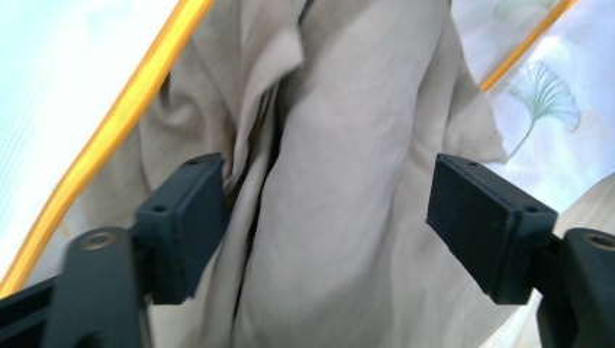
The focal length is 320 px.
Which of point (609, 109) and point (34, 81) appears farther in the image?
point (609, 109)

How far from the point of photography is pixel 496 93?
0.661 feet

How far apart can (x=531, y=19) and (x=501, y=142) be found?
0.12 meters

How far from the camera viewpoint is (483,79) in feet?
0.67

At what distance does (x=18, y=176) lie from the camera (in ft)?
0.47

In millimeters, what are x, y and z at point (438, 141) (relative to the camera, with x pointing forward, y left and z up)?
(166, -70, 17)

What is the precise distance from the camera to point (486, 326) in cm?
15.3

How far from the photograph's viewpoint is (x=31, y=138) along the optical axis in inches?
5.92

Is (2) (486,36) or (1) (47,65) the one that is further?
(2) (486,36)

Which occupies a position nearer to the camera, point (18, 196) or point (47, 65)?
point (18, 196)

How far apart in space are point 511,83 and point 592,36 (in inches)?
3.50

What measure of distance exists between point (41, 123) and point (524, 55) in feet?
0.97

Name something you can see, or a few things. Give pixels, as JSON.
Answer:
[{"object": "beige garment", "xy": [348, 167]}]

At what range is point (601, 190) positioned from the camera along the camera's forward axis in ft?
0.63

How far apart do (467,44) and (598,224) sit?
0.14 metres

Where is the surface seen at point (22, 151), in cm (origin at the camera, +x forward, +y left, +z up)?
(14.8, 13.5, 1.0)

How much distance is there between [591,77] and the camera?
22.0cm

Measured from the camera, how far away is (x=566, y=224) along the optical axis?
180mm
